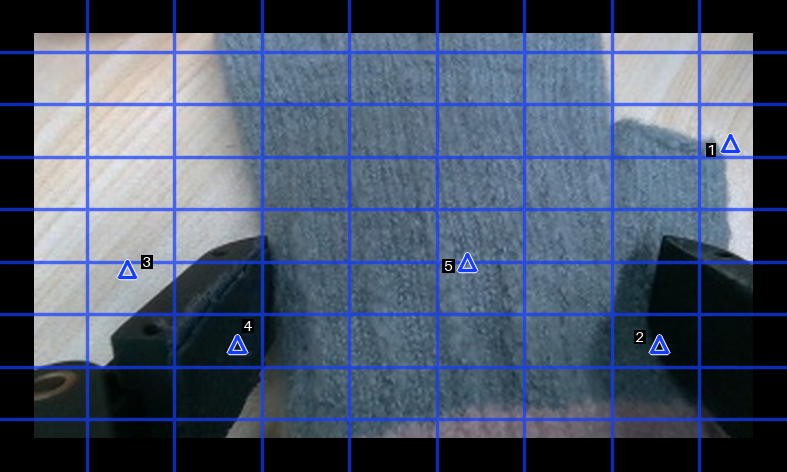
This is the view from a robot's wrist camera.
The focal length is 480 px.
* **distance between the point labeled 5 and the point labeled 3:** 7.5 centimeters
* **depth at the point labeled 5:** 8.5 centimeters
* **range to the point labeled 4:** 7.7 centimeters
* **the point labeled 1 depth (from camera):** 12.5 centimeters
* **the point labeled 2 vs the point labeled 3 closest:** the point labeled 2
